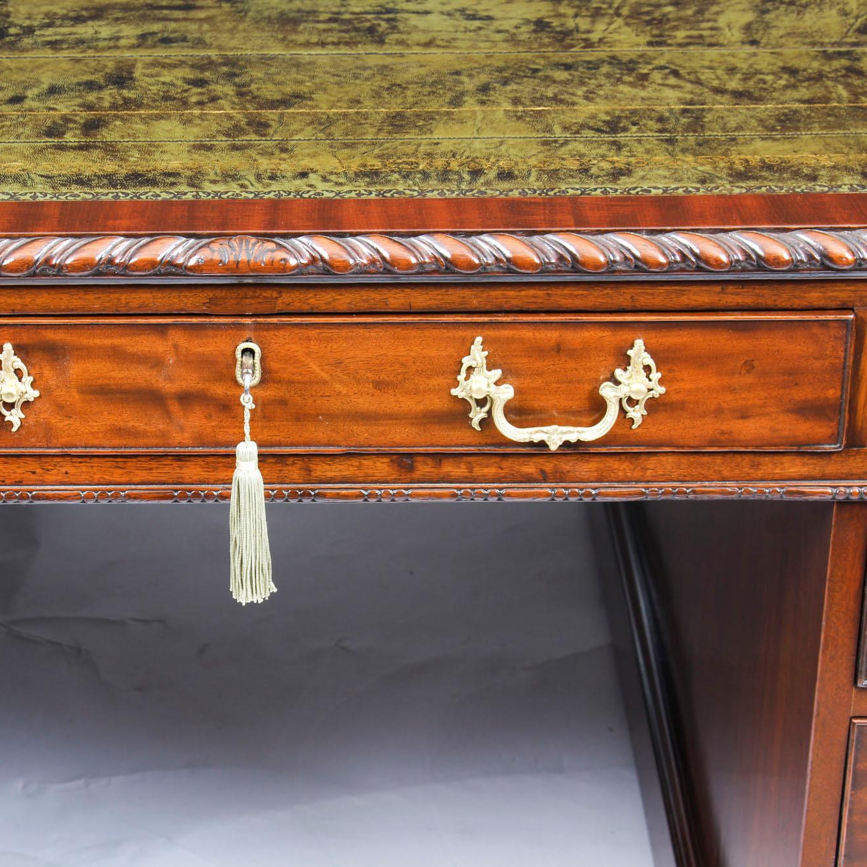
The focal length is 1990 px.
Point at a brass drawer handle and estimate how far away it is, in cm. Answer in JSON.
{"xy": [559, 434], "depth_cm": 108.9}
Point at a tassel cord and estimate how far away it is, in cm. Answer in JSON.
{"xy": [248, 518], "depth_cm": 107.8}
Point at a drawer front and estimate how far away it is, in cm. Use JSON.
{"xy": [205, 395], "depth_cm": 109.3}
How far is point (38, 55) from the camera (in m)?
1.272
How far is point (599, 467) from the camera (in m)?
1.108
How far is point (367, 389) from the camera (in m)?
1.091
